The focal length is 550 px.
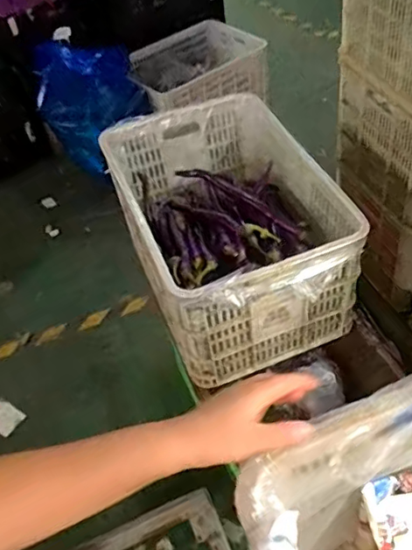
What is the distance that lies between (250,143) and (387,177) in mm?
396

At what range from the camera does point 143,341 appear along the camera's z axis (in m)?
1.883

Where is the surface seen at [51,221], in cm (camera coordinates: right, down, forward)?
(-59.5, -21.0, 222.3)

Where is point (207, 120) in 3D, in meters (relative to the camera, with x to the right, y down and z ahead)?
(0.009, -0.403, 1.445)

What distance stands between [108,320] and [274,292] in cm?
96.0

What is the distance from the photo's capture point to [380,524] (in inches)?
22.34

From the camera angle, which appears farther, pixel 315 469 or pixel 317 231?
pixel 317 231

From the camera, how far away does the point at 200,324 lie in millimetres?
1093

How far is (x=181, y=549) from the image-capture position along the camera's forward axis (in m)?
1.346

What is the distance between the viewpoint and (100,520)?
1.271 m

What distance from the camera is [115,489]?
429 millimetres

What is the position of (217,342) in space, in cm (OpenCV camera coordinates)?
(2.7, 14.2, 115.6)

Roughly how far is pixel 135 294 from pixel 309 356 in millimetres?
740

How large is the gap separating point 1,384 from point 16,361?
3.32 inches

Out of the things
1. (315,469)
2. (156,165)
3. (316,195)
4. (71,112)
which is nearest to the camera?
(315,469)

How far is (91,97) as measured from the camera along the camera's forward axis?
223.0 cm

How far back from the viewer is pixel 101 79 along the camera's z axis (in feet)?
6.969

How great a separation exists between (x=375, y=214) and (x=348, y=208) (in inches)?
12.94

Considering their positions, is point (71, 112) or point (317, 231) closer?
point (317, 231)

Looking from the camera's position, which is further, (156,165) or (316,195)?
(156,165)

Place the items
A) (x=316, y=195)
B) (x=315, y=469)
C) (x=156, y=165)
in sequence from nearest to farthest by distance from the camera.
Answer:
(x=315, y=469), (x=316, y=195), (x=156, y=165)

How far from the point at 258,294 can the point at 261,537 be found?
65.0 centimetres

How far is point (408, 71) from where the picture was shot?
109.9 centimetres
